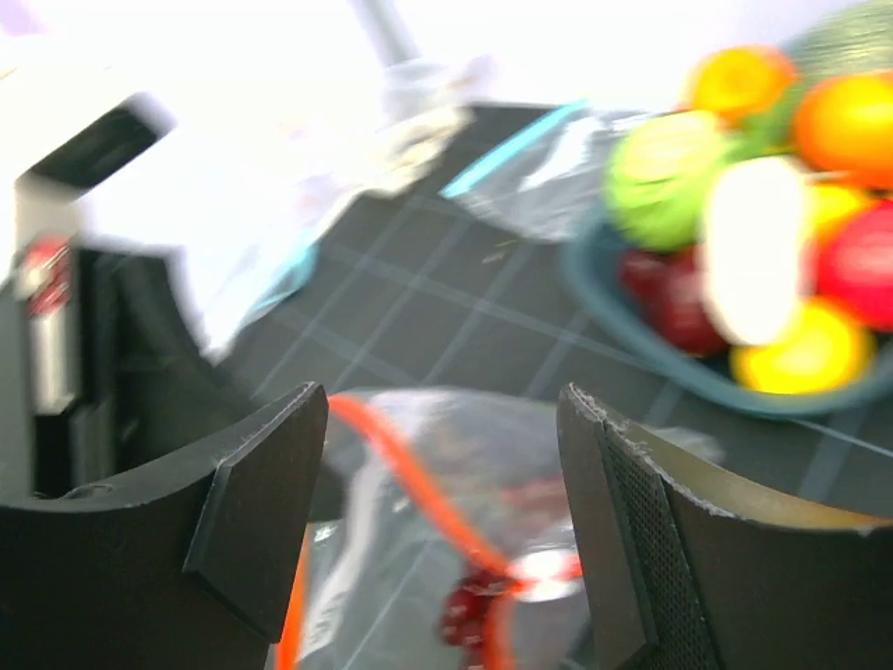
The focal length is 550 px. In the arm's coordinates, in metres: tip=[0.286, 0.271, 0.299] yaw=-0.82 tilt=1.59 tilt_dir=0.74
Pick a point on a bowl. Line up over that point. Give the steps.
Bowl: at (590, 257)
Where the gripper would land: (643, 629)
Offset right in the image ≈ 0.030 m, after correcting for the viewing angle (in raw pixels, the point is left of the landing spot)
Offset up in the image ≈ 0.255 m
Image right, in the arm's axes = (cos(yaw), sin(yaw)) = (cos(-0.82), sin(-0.82)) = (0.682, -0.731)
Image up, in the arm's axes = (-sin(yaw), cos(yaw)) = (0.731, 0.682)
Move = offset right × image right + offset up × image up = 0.030 × (0.682, -0.731) + 0.255 × (0.731, 0.682) = (0.207, 0.152) m
New position = tip + move = (0.286, 0.271) + (0.207, 0.152) = (0.493, 0.423) m
Length of the move = √(0.207² + 0.152²) = 0.257 m
Lined up before the move (within 0.02 m)? 0.257 ≥ 0.02, so no
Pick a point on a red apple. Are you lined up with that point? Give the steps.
Red apple: at (677, 314)
Where the gripper would land: (643, 629)
Offset right in the image ≈ 0.077 m
Offset up in the image ≈ 0.180 m
Image right, in the arm's axes = (cos(yaw), sin(yaw)) = (cos(-0.82), sin(-0.82)) = (0.682, -0.731)
Image up, in the arm's axes = (-sin(yaw), cos(yaw)) = (0.731, 0.682)
Move = offset right × image right + offset up × image up = 0.077 × (0.682, -0.731) + 0.180 × (0.731, 0.682) = (0.184, 0.066) m
New position = tip + move = (0.286, 0.271) + (0.184, 0.066) = (0.470, 0.337) m
Length of the move = √(0.184² + 0.066²) = 0.195 m
Lined up (within 0.02 m)? 0.195 ≥ 0.02, so no
